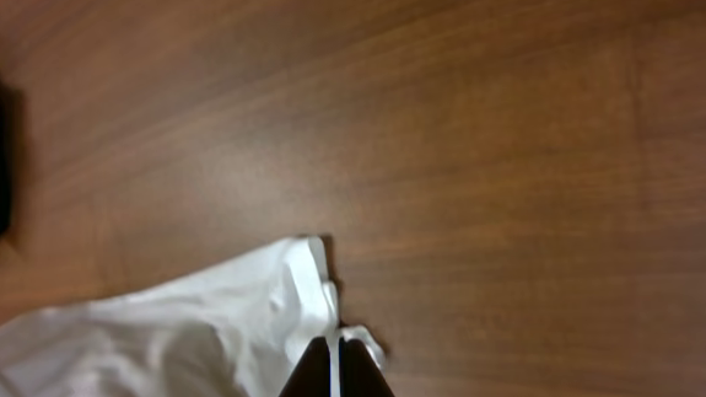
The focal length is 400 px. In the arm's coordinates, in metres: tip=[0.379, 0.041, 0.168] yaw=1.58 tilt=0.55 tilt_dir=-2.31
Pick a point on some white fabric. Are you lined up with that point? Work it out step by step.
White fabric: pixel (170, 357)
Spot straight below the gripper: (457, 248)
Gap right in the picture ≈ -0.242 m
Gap up in the picture ≈ -0.114 m
Picture right, in the arm's axes = (cos(yaw), sin(yaw)) = (cos(1.58), sin(1.58)) = (-0.009, 1.000)
Picture up, in the arm's axes = (-sin(yaw), cos(yaw)) = (-1.000, -0.009)
Move = gap right × picture right + gap up × picture up = -0.242 × (-0.009, 1.000) + (-0.114) × (-1.000, -0.009) = (0.116, -0.241) m
Target = tip + move = (0.379, 0.041) + (0.116, -0.241) = (0.495, -0.200) m
Distance to move = √(0.116² + (-0.241)²) = 0.267 m
Lined up (within 0.02 m)? 0.267 ≥ 0.02, so no
